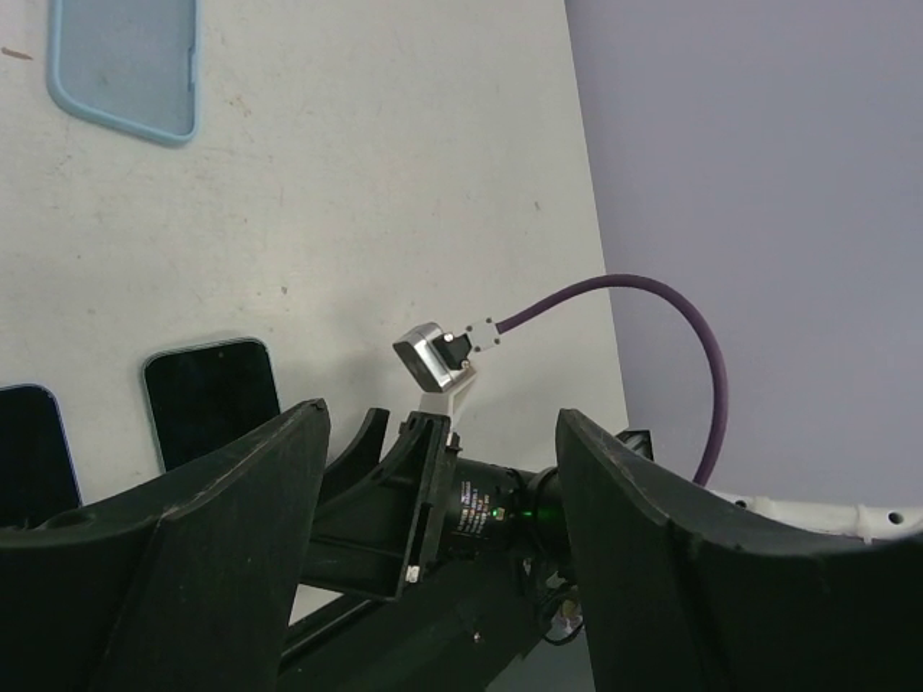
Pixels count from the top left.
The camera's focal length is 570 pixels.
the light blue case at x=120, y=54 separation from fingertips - 31.4 centimetres.
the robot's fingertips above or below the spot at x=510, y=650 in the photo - Above.
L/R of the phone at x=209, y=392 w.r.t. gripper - Left.
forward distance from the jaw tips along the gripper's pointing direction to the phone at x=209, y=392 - 11.3 centimetres.
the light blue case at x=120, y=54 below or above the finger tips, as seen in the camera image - Above.
